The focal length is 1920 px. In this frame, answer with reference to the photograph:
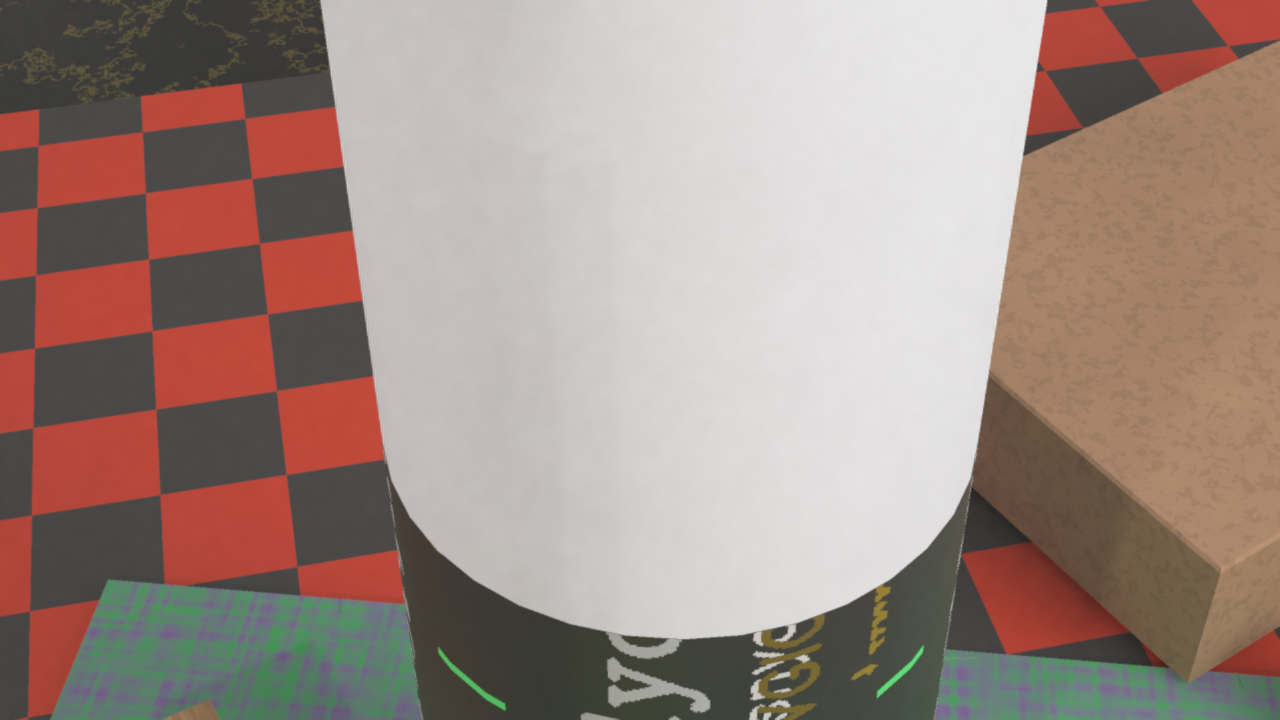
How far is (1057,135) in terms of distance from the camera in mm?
600

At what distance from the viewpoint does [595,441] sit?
0.757 ft

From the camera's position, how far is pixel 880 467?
0.797ft

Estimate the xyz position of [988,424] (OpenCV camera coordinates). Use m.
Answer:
(0.085, 0.016, 0.467)

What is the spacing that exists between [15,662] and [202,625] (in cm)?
4.4

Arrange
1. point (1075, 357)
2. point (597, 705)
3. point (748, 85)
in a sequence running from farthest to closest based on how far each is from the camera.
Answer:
point (1075, 357) → point (597, 705) → point (748, 85)

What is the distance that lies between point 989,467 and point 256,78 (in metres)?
1.412

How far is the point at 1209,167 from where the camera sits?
51.7cm

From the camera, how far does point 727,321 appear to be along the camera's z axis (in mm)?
216

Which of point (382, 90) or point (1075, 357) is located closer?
point (382, 90)

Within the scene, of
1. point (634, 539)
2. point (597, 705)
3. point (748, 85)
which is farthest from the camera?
point (597, 705)

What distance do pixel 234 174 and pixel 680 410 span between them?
391 mm

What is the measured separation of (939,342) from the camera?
0.773 ft

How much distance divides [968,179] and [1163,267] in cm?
28.3

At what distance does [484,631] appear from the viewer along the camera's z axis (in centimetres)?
26.8

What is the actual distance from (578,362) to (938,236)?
0.144 feet

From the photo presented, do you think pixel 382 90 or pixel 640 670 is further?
pixel 640 670

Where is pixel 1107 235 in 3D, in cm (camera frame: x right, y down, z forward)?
(12.1, -3.2, 49.6)

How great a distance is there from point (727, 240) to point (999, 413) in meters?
0.266

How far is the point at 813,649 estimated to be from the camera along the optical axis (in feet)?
0.857

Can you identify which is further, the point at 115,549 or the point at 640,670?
the point at 115,549

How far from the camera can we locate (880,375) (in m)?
0.231

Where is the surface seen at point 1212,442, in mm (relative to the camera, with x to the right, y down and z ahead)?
(131, 19, 441)
